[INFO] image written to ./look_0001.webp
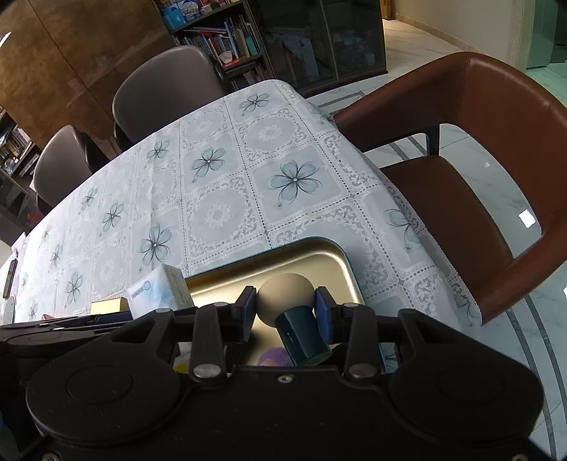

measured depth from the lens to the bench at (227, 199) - 41.3 cm
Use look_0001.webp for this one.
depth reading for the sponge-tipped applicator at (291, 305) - 13.0 cm
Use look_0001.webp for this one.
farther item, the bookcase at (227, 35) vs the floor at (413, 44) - The floor
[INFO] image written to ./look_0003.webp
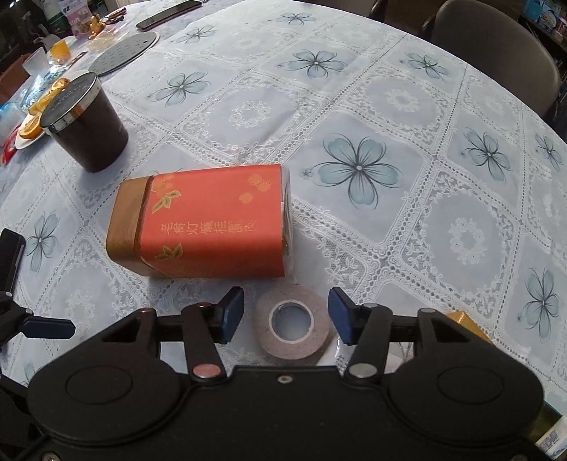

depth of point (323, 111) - 26.8 cm
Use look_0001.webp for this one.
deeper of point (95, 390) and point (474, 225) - Point (474, 225)
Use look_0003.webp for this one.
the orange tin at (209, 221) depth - 14.8 cm
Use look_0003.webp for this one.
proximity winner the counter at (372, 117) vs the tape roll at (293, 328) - The tape roll
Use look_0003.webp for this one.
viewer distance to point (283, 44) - 33.3 cm
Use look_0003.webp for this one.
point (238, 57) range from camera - 32.1 cm
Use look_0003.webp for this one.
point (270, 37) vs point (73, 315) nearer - Point (73, 315)
